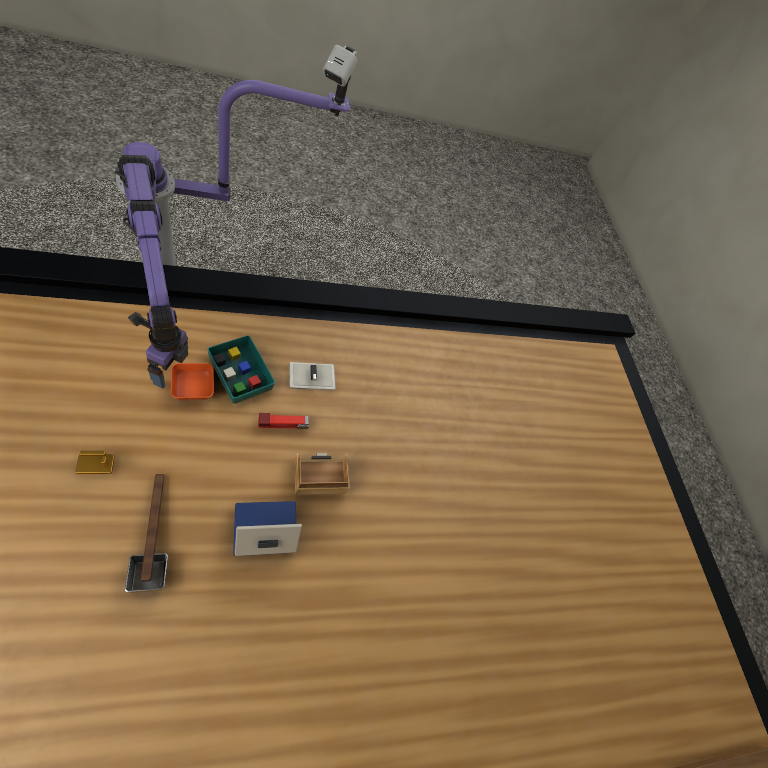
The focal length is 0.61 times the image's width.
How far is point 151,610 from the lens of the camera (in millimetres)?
1082

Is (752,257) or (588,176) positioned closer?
(752,257)

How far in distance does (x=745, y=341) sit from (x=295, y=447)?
9.529 feet

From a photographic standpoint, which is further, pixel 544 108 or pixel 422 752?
pixel 544 108

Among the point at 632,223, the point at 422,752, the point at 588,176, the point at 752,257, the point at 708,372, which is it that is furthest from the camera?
the point at 588,176

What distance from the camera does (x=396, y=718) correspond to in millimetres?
1117

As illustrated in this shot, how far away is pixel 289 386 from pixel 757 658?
2.741 m

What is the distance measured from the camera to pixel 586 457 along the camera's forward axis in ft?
5.394

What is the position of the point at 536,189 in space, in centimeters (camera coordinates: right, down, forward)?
(123.4, -157.4, 388.1)

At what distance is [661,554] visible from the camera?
154.2cm

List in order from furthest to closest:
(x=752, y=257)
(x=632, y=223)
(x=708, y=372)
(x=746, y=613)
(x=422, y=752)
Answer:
(x=632, y=223) → (x=708, y=372) → (x=752, y=257) → (x=746, y=613) → (x=422, y=752)

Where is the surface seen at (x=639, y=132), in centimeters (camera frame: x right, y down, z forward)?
(199.1, -196.0, 373.6)

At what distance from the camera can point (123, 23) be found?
10.129 feet

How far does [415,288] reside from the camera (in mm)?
2966

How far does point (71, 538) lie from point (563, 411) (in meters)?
1.514

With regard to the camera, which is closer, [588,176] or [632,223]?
[632,223]

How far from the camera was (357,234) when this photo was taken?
3.047 metres

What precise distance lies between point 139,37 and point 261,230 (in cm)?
167.6

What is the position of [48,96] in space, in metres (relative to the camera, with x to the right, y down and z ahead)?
(-2.001, -1.715, 2.860)

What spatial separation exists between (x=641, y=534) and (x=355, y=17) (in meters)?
3.513

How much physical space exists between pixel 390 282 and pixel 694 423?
85.07 inches

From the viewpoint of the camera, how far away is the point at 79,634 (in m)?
1.025

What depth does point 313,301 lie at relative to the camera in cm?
158.8
